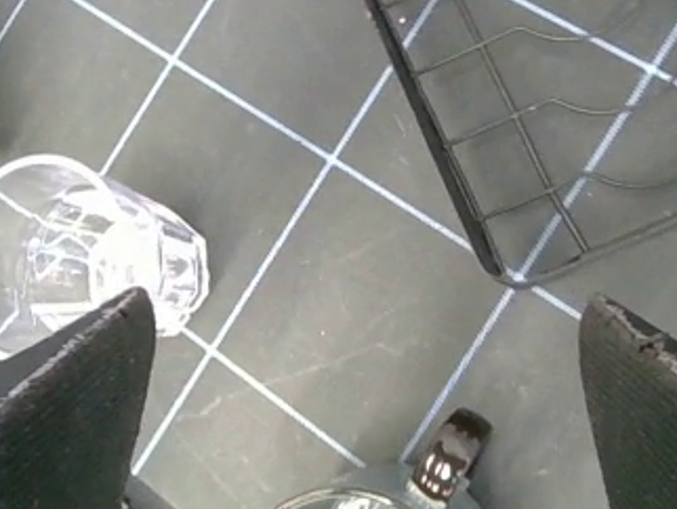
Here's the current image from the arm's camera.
### left or right of the jaws: the dish rack seen at [543, 87]
(Use n/a if it's out of view.)
right

